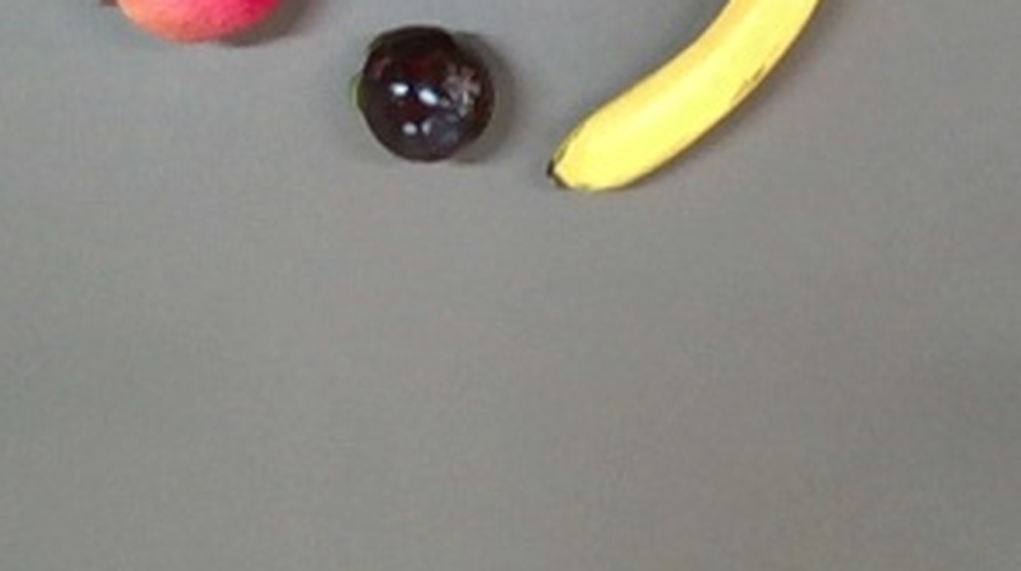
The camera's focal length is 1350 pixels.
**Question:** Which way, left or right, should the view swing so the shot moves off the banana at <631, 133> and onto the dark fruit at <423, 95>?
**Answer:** left

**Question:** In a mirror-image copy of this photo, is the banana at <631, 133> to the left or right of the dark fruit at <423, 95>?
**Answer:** left

